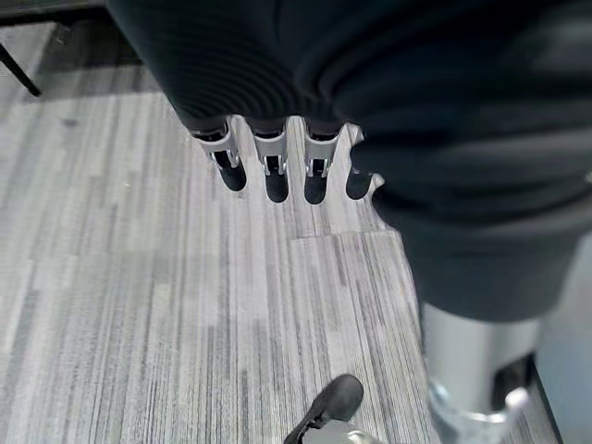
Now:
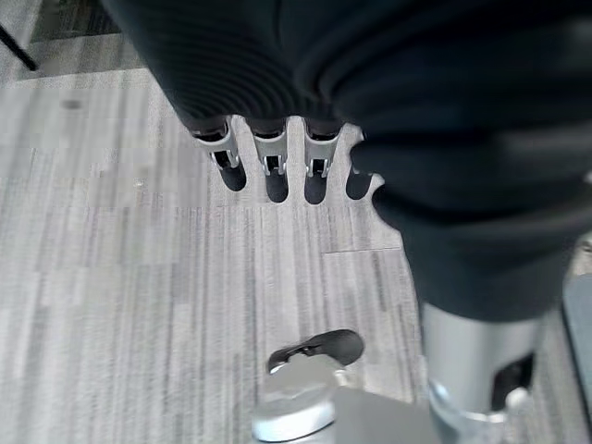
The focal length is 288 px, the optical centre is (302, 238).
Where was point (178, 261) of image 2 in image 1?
[160, 248]
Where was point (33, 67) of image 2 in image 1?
[37, 93]
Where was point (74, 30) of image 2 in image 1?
[75, 64]
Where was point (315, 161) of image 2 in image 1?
on the gripper
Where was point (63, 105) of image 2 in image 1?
[62, 124]
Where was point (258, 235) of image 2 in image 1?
[231, 224]
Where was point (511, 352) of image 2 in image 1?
on the gripper
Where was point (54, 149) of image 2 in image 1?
[52, 158]
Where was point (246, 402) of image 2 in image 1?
[218, 369]
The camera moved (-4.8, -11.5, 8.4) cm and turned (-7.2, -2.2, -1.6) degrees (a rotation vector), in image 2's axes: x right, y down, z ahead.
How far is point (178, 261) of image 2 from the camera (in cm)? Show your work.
Same point in image 1: (160, 248)
Lens distortion: small
Corrected for the turn = (160, 248) rotated by (7.2, 2.2, 1.6) degrees = (173, 208)
Shift in y = 208 − 261 = -53 px
Pixels from centre = 208 − 238 = -30 px
Depth = (focal length × move down − pixels from centre × move ahead) ÷ shift = (288 × (-11.5) − (-30) × 8.4) ÷ (-53) = (-3312 − (-252)) ÷ (-53) = -3060 ÷ (-53) = 57.7 cm
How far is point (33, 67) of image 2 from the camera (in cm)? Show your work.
Same point in image 1: (37, 93)
Lens distortion: small
Corrected for the turn = (37, 93) rotated by (7.2, 2.2, 1.6) degrees = (43, 43)
Shift in y = 43 − 67 = -24 px
Pixels from centre = 43 − 238 = -195 px
Depth = (focal length × move down − pixels from centre × move ahead) ÷ shift = (288 × (-11.5) − (-195) × 8.4) ÷ (-24) = (-3312 − (-1638)) ÷ (-24) = -1674 ÷ (-24) = 69.8 cm
